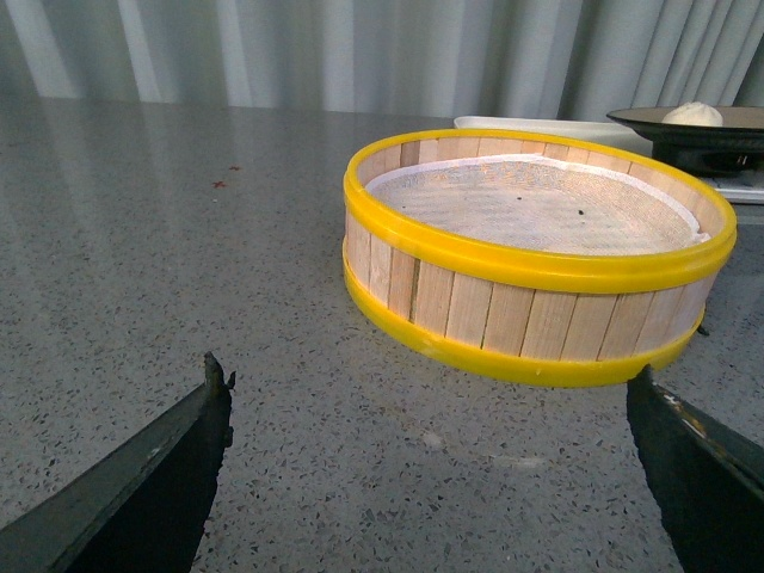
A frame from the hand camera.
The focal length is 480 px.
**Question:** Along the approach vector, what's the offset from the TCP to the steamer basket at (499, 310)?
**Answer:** Around 0.10 metres to go.

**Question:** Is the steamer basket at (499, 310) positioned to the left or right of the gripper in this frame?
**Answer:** I'd say right.

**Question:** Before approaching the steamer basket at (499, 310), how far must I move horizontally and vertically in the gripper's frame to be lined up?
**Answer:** You'd move 0.04 metres to the right and 0.04 metres down.

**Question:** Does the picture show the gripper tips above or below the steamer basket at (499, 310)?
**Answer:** In the picture, the gripper tips are below the steamer basket at (499, 310).

